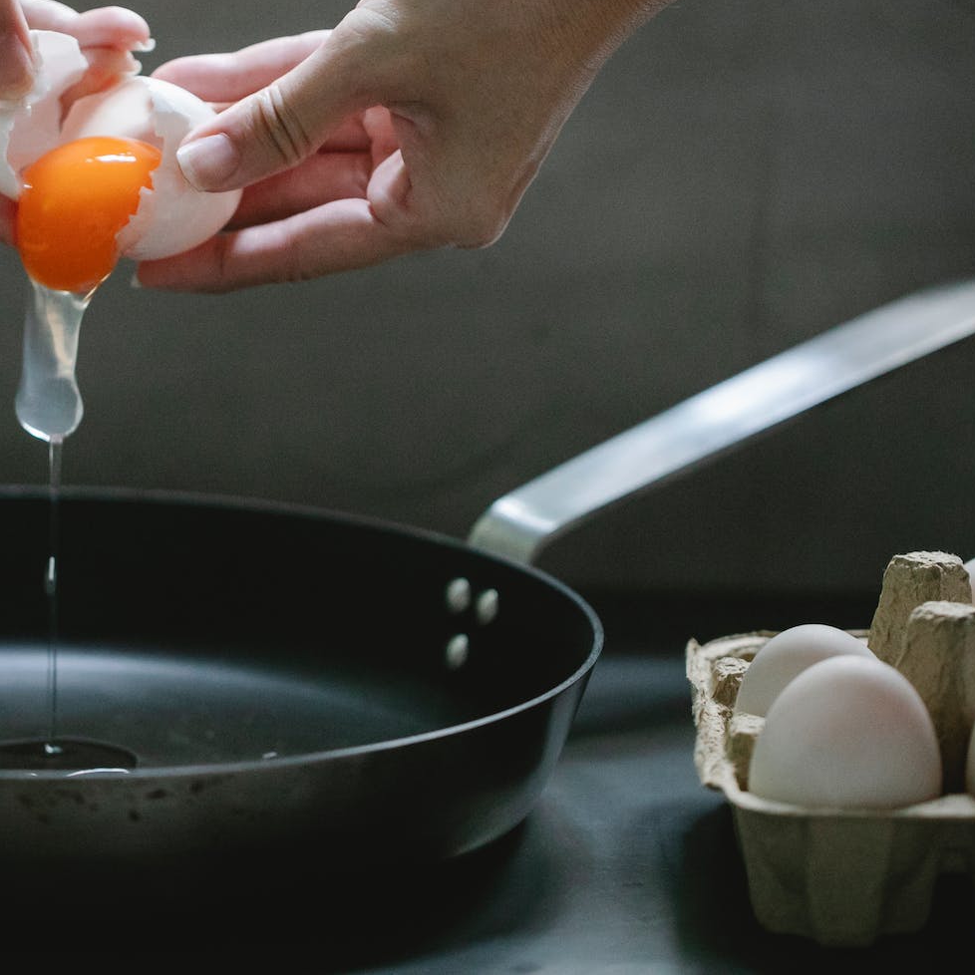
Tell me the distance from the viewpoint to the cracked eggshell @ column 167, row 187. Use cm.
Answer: 62.9cm
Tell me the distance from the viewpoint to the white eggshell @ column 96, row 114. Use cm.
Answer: 63.9cm
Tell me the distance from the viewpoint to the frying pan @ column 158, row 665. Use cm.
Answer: 68.8cm
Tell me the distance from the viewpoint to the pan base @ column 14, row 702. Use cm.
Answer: 66.2cm
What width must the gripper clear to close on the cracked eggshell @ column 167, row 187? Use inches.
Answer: 1.7in
